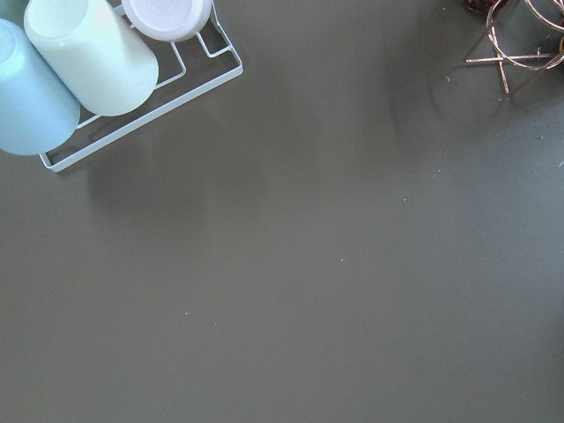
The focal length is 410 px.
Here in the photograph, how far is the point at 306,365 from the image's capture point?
0.40 metres

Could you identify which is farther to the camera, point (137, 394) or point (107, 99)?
point (137, 394)

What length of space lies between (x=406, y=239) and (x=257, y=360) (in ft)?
0.63

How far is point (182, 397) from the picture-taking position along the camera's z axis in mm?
388

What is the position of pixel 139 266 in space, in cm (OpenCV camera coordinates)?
(-14.3, 5.3, 41.0)

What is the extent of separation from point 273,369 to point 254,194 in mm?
174

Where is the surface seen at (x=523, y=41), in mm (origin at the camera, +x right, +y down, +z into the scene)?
(271, -194, 460)

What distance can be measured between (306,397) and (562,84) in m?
0.43

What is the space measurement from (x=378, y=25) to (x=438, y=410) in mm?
408

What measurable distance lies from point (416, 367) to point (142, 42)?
0.38 metres

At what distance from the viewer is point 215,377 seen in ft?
1.28

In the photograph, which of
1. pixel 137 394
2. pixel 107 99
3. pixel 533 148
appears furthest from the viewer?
pixel 533 148

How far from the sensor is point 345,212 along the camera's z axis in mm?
422

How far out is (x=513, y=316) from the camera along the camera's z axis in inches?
15.95

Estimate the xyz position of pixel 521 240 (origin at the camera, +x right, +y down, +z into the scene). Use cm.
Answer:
(24.5, 2.7, 41.9)

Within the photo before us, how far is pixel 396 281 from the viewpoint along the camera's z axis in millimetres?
410

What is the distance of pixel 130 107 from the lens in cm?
34.8

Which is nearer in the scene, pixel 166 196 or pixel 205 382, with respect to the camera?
pixel 205 382

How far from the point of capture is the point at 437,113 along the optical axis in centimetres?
44.3

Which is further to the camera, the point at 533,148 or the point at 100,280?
the point at 533,148

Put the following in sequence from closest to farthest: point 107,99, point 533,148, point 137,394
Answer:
point 107,99 < point 137,394 < point 533,148

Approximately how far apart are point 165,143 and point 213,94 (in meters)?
0.07

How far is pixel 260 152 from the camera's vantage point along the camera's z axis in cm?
43.3
